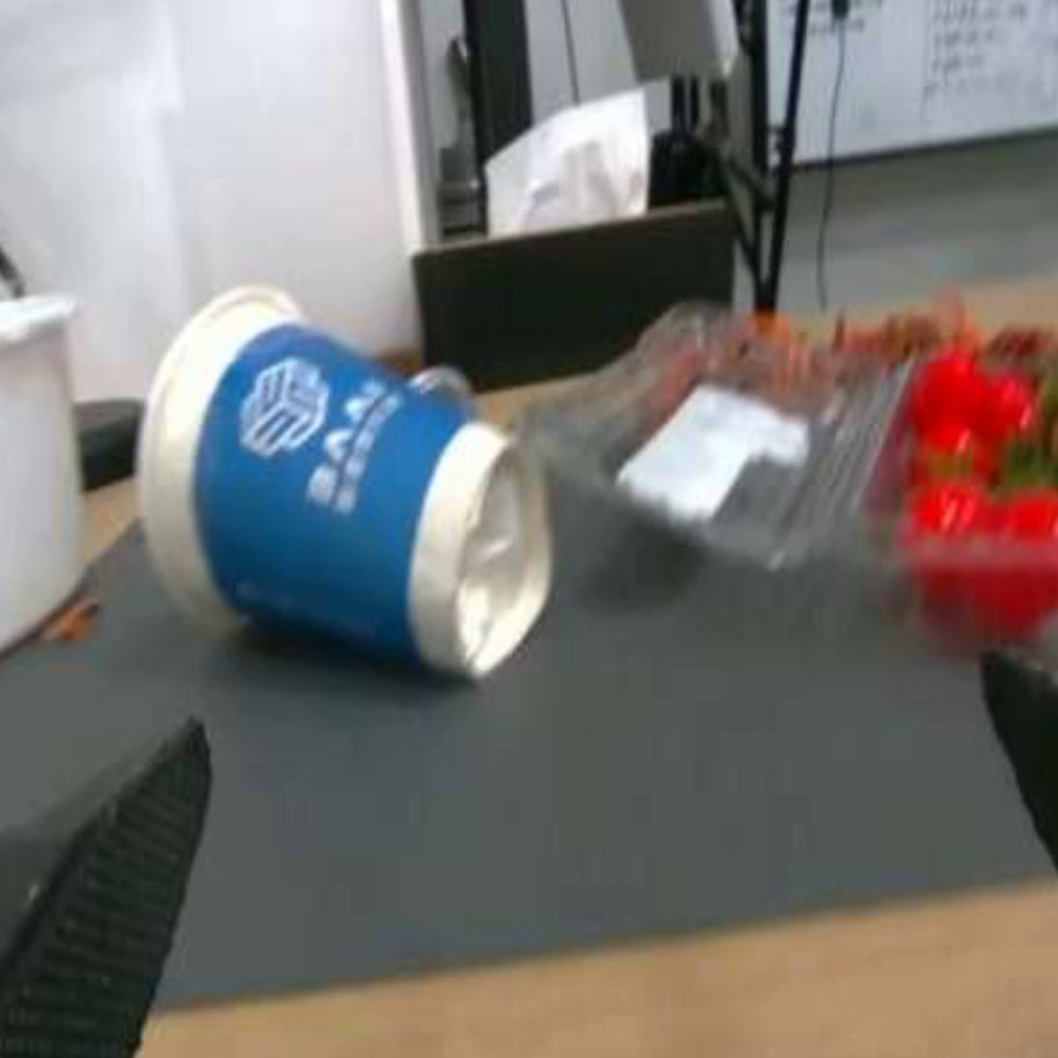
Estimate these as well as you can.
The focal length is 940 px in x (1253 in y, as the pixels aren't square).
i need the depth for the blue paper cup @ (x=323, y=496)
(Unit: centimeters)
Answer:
27.6
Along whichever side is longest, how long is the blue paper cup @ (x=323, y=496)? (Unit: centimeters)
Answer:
13.0
